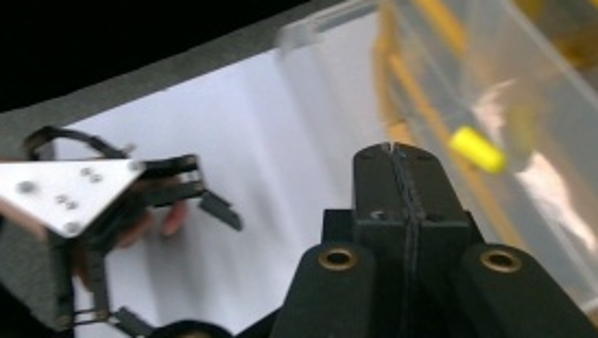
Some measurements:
### More than 30 centimeters between the camera and pixel (339, 42)? True or false?
false

### Pixel (228, 275) is how far from the camera? Use cm.
44 centimeters

### How far from pixel (60, 81) is pixel (232, 70)? Use cm.
84 centimeters

